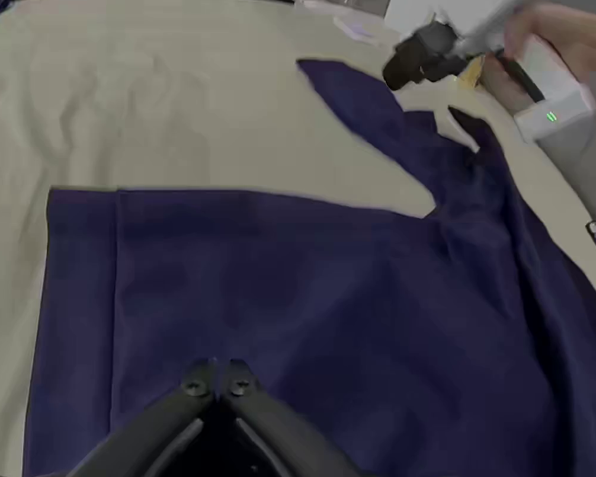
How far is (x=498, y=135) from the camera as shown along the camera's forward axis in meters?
0.554

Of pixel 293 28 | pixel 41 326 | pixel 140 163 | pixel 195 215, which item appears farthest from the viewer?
pixel 293 28

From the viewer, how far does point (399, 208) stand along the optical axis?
0.317 m

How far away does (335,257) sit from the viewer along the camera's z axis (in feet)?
0.730

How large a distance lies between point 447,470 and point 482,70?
35.35 inches

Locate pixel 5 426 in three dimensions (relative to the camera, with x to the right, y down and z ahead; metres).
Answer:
(-0.147, 0.106, 0.113)

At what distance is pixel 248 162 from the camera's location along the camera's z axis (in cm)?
29.3

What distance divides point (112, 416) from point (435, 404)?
0.192m

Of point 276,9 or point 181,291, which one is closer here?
point 181,291

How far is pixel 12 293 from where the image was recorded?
0.156 m

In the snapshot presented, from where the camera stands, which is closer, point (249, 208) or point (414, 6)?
point (249, 208)

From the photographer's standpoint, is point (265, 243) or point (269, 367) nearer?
point (269, 367)

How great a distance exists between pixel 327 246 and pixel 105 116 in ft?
0.810

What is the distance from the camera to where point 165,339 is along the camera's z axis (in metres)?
0.168

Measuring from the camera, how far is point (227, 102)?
13.67 inches

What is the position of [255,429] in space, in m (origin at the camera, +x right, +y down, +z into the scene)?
(-0.008, 0.048, 0.076)

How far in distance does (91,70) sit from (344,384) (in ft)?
1.400

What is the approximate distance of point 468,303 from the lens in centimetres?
24.9

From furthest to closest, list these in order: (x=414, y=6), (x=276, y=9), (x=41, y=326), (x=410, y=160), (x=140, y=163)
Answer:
(x=414, y=6)
(x=276, y=9)
(x=410, y=160)
(x=140, y=163)
(x=41, y=326)

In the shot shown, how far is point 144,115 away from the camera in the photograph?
0.967ft

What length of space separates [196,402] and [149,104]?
0.317 metres

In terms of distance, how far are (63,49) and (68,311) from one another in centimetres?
41.8

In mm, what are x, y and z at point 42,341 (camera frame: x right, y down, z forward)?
(-139, 61, 145)
